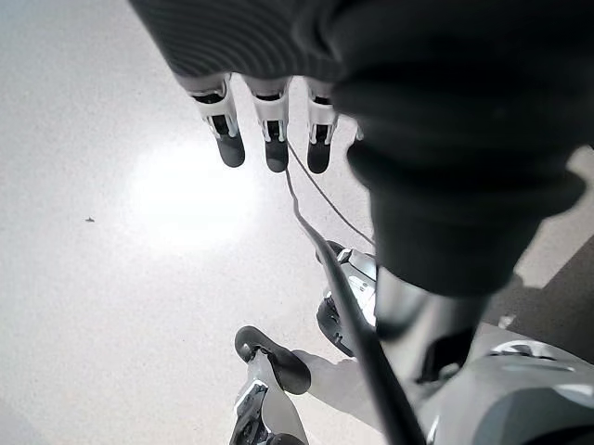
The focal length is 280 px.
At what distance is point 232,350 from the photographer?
0.652 meters

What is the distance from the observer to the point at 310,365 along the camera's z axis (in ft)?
2.194

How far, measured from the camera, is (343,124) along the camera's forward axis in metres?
0.680

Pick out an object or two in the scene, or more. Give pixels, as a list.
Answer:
- floor [189, 195]

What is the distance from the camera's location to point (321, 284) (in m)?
0.645

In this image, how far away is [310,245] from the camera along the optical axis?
2.132 feet

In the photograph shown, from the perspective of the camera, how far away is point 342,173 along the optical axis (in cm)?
67.5
